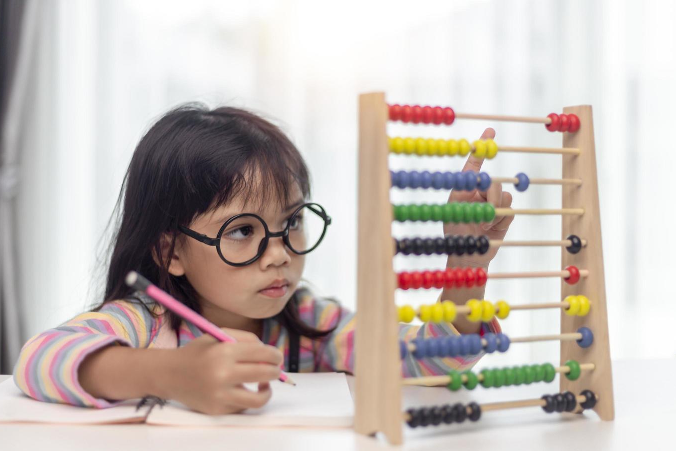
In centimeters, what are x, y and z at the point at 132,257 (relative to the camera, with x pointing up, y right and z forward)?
(-6, -36, 120)

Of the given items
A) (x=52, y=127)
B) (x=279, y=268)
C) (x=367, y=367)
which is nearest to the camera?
(x=367, y=367)

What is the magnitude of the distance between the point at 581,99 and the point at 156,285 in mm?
2295

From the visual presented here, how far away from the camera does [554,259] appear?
2.91 m

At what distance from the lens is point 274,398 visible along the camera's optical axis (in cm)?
85

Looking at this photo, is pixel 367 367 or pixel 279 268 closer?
pixel 367 367

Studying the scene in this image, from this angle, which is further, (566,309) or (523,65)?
(523,65)

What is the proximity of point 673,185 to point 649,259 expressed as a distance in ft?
1.14

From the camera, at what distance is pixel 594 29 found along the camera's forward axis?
291cm

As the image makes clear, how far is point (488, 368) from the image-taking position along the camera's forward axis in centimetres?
78

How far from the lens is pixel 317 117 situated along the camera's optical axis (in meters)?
2.85

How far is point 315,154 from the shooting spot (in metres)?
2.86

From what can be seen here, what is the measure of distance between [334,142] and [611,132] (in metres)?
1.20

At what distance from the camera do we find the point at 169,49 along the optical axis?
2778mm

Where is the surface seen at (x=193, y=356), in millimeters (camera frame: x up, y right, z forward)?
(-147, -162, 764)

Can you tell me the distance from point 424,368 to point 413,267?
5.70 feet

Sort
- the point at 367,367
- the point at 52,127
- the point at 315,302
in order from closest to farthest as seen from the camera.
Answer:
the point at 367,367 < the point at 315,302 < the point at 52,127

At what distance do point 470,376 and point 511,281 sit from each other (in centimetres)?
224

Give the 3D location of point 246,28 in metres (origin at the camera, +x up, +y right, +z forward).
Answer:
(0.81, -0.38, 2.81)

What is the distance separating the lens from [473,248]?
0.79 metres

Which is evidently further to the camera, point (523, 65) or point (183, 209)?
point (523, 65)

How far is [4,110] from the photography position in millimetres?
2645

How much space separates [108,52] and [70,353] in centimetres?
221
